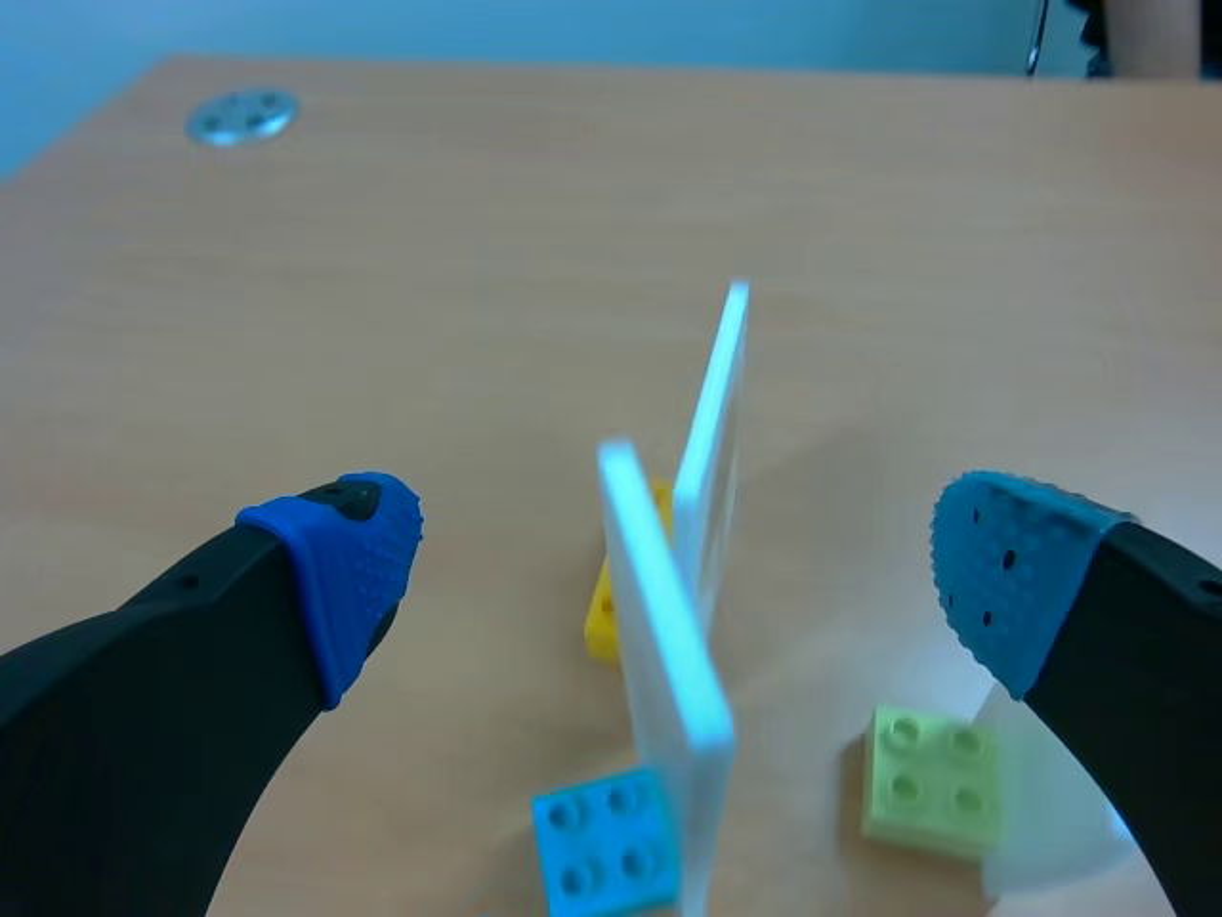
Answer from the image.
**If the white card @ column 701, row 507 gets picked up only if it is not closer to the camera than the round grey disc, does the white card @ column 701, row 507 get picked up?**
no

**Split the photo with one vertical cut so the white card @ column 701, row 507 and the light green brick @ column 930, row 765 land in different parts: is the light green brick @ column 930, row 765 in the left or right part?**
right

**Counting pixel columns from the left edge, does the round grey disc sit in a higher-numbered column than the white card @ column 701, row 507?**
no

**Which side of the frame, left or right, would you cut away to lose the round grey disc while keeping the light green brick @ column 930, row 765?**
left

